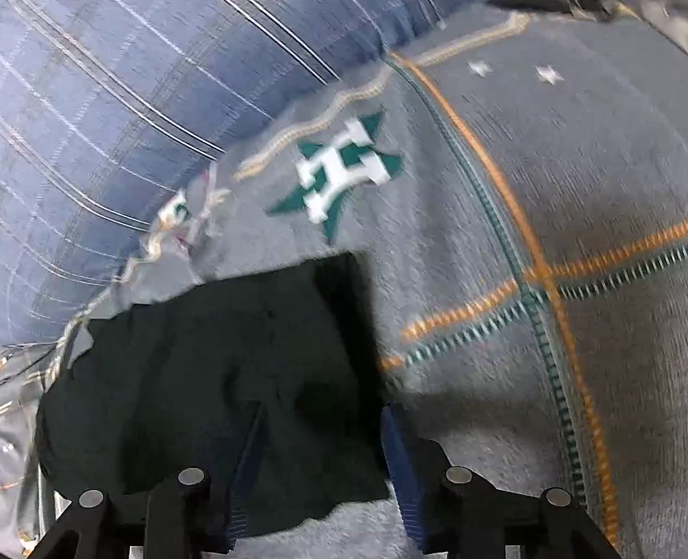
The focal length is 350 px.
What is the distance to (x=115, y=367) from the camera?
0.249 meters

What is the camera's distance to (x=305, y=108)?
29.4cm

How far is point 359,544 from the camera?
124mm

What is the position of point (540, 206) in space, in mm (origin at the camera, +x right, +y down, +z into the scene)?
(87, -34, 134)

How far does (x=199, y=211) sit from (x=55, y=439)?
0.353m

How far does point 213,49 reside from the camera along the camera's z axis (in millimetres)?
275

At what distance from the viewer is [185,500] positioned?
2.41 inches

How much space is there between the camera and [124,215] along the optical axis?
15.63 inches

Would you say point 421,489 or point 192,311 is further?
point 192,311

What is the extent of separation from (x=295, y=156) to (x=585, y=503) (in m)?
0.269

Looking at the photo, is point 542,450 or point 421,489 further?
point 542,450

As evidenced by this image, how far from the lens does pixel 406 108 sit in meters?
0.207

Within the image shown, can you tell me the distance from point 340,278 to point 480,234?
0.228 ft

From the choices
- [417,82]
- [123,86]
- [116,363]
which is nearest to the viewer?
[417,82]

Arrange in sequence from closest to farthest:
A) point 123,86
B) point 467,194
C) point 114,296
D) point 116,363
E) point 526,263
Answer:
point 526,263
point 467,194
point 116,363
point 123,86
point 114,296

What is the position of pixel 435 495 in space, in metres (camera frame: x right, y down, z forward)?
(0.023, 0.050, 0.069)

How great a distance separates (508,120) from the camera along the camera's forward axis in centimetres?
16.3

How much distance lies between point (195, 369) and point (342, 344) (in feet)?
0.353

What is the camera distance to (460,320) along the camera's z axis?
13.5 centimetres

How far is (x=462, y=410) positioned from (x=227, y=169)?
318 millimetres

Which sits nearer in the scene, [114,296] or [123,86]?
[123,86]

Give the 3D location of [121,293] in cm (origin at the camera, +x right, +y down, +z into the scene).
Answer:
(-27.5, 1.0, 36.8)

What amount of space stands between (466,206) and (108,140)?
0.394 metres
